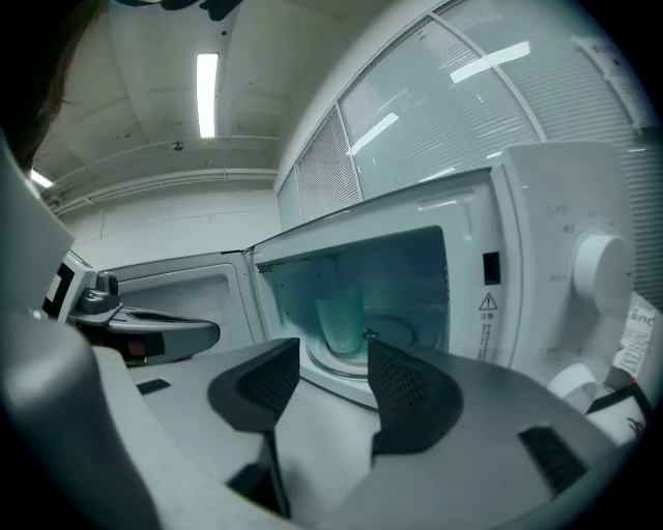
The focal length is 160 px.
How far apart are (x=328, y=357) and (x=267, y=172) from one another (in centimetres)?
327.8

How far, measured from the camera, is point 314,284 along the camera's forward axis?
0.404 meters

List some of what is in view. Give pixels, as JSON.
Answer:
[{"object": "glass turntable", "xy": [399, 339]}]

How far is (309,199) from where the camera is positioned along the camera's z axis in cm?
181.7

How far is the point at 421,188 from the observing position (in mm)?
100

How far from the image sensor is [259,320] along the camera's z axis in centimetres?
26.4

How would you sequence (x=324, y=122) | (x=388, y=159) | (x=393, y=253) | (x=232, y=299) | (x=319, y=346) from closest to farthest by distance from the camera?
(x=232, y=299) → (x=319, y=346) → (x=393, y=253) → (x=388, y=159) → (x=324, y=122)

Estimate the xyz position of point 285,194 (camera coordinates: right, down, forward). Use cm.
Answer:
(-78.8, -118.6, 250.1)

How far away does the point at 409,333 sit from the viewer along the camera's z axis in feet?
0.838

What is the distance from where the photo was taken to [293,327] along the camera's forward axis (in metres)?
0.324

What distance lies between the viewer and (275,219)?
2965 mm

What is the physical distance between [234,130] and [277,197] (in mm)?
1436

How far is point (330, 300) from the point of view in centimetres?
22.2

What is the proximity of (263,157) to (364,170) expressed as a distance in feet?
8.697

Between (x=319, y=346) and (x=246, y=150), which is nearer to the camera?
(x=319, y=346)

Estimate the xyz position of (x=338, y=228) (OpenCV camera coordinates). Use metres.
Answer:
(0.007, -0.034, 0.149)

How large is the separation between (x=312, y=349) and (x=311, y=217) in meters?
1.742

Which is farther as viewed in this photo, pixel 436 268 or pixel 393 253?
pixel 393 253
